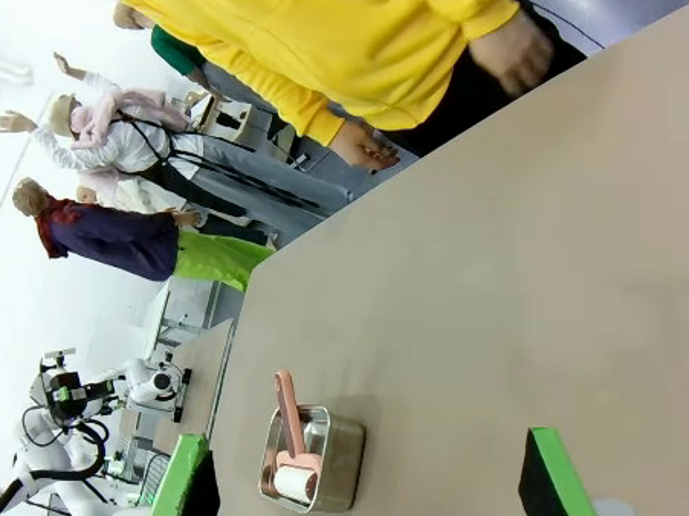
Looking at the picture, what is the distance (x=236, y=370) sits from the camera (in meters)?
1.159

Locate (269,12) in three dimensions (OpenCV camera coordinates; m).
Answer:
(-0.100, -0.321, 0.675)

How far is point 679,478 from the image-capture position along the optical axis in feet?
0.929

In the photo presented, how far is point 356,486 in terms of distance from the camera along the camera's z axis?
602 mm

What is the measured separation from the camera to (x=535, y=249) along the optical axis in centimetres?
48.9

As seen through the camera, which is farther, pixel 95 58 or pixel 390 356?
pixel 95 58

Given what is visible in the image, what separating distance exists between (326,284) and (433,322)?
12.50 inches

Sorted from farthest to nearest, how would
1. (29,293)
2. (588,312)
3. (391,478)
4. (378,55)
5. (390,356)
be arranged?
(29,293) > (378,55) > (390,356) > (391,478) > (588,312)

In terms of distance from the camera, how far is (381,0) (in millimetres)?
664

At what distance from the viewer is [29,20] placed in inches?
126.79

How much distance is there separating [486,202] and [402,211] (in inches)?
7.13

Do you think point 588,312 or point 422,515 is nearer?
point 588,312

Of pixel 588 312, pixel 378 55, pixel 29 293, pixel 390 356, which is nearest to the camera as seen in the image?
pixel 588 312

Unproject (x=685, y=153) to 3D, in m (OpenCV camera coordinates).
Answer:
(0.261, -0.086, 0.368)

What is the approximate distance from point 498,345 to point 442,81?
442mm

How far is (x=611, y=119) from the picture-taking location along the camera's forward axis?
0.454 metres

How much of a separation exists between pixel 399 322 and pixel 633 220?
32.0 centimetres

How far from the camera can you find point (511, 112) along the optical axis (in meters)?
0.600

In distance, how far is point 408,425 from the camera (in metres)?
0.560

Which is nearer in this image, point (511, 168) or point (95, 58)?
point (511, 168)

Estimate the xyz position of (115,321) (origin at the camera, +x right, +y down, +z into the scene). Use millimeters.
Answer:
(-1567, 409, 3547)

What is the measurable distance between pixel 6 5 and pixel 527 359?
4.113m

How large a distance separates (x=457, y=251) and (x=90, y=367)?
3.422 m
